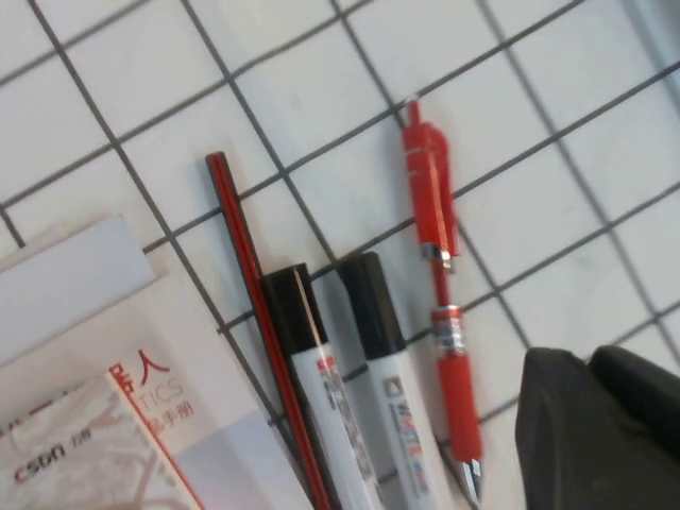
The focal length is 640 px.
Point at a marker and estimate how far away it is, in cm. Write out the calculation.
Position in the image: (414, 448)
Opposite edges: (375, 391), (416, 378)
Size in the image = √((416 - 375)² + (391 - 378)²) = 43 px
True size ≈ 1.5 cm
Depth = focal length · true size / size in the image = 640 · 1.5 / 43 = 22.3 cm
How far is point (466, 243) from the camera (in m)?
0.242
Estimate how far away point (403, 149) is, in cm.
24.0
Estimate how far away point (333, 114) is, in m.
0.240
